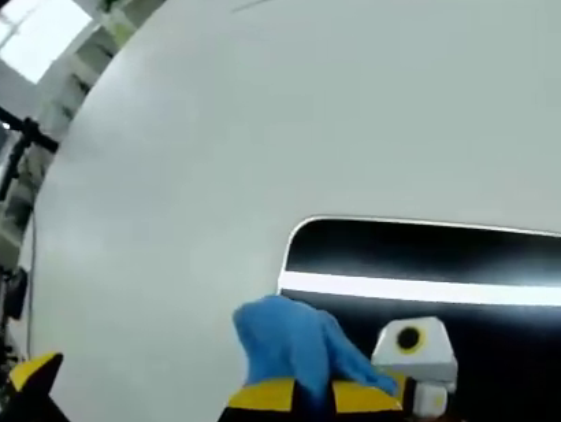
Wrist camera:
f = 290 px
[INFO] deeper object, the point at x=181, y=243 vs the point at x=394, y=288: the point at x=181, y=243
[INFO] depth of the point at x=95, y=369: 19.8 cm
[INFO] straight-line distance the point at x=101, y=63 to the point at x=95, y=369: 469.2 cm
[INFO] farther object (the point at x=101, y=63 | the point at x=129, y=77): the point at x=101, y=63
